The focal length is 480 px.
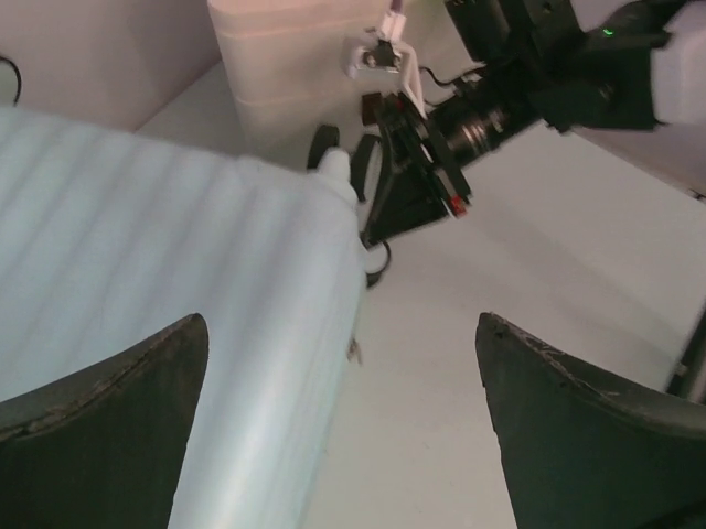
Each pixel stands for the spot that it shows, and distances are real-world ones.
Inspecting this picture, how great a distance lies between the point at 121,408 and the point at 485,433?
0.456 m

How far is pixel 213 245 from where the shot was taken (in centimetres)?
28.1

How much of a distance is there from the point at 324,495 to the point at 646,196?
53.3 centimetres

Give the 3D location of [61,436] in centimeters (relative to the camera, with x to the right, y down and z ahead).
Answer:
(-4.5, 2.7, 7.2)

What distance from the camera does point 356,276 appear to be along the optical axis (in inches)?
13.54

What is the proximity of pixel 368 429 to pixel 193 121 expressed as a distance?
458mm

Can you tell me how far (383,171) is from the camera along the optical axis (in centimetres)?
38.8

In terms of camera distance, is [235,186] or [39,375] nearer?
[39,375]

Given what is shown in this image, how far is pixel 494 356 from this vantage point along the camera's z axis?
131mm

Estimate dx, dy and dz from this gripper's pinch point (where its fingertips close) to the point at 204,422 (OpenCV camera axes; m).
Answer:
(-0.072, 0.063, 0.091)

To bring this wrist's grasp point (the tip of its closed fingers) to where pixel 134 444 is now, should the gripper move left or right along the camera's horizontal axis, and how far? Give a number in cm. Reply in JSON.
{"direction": "left", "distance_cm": 4.2}

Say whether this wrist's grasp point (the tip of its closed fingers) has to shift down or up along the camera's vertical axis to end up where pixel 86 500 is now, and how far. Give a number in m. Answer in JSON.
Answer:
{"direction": "down", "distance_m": 0.022}

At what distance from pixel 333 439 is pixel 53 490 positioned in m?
0.433

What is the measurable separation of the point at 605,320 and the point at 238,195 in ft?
1.450

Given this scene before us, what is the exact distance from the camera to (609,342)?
1.730 feet

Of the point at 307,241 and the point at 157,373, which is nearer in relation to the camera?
the point at 157,373

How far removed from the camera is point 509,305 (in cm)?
54.2

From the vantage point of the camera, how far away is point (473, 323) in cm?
53.2

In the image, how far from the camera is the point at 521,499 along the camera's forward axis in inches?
4.39

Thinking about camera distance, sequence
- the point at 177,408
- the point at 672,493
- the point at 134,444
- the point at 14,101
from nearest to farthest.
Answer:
1. the point at 672,493
2. the point at 134,444
3. the point at 177,408
4. the point at 14,101

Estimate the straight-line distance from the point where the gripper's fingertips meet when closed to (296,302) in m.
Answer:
0.120

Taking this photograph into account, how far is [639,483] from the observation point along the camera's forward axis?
0.219 feet

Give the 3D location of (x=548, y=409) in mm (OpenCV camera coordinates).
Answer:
(40, 29, 96)

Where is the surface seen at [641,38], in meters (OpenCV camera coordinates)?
(0.171, -0.134, 0.281)

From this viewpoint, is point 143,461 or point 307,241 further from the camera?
point 307,241

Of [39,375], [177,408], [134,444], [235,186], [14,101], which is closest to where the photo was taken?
[134,444]

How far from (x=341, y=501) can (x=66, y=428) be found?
433 millimetres
